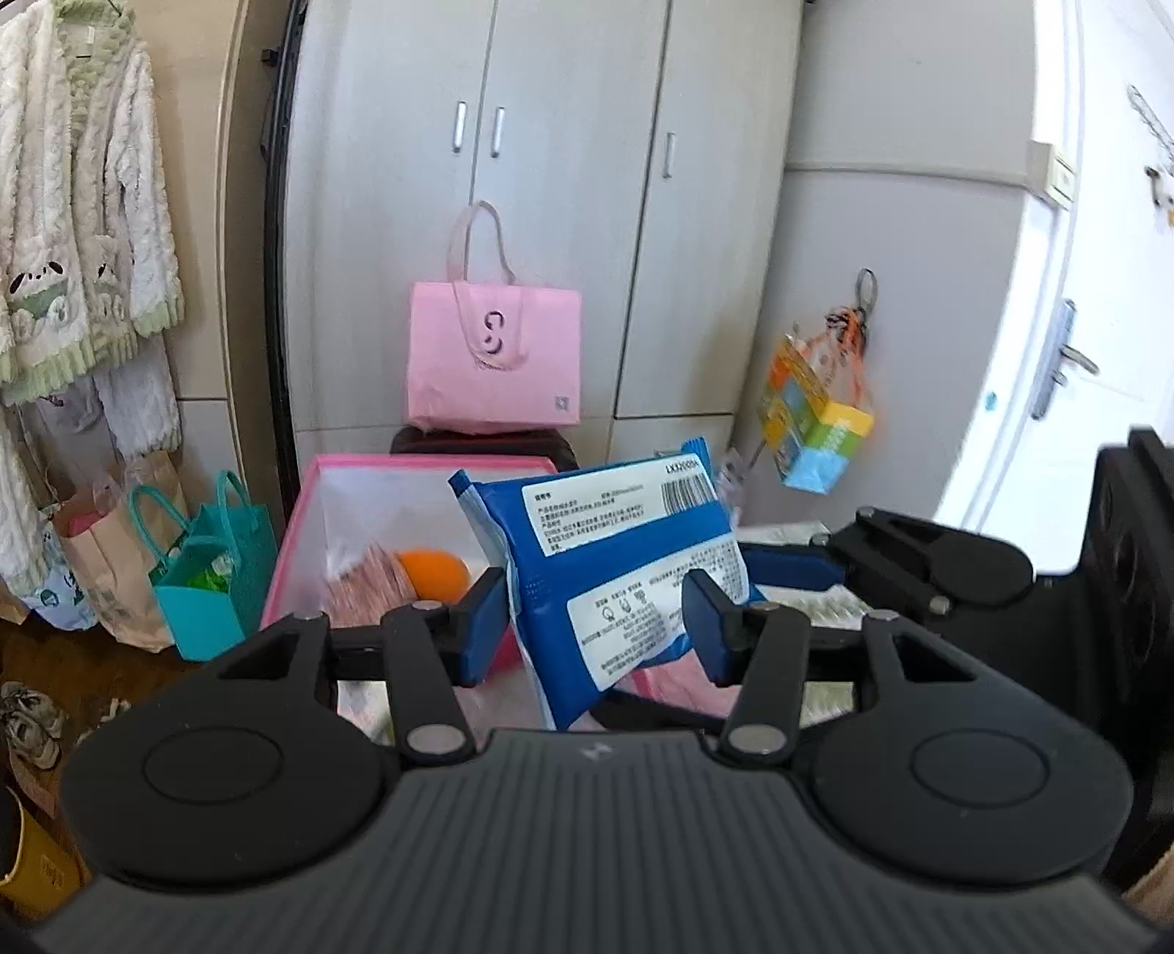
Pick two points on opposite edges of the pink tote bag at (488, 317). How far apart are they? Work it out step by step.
True size ≈ 31.0 cm
Endpoints: (410, 317), (579, 317)
Size in the image = 579 - 410 = 169 px
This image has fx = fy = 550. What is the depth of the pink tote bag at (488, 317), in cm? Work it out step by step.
Depth = focal length × true size / size in the image = 550 × 31.0 / 169 = 100.9 cm
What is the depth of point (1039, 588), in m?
0.138
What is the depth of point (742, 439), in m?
1.371
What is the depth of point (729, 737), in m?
0.061
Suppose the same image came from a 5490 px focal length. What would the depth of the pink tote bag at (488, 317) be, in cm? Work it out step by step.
Depth = focal length × true size / size in the image = 5490 × 31.0 / 169 = 1007.0 cm
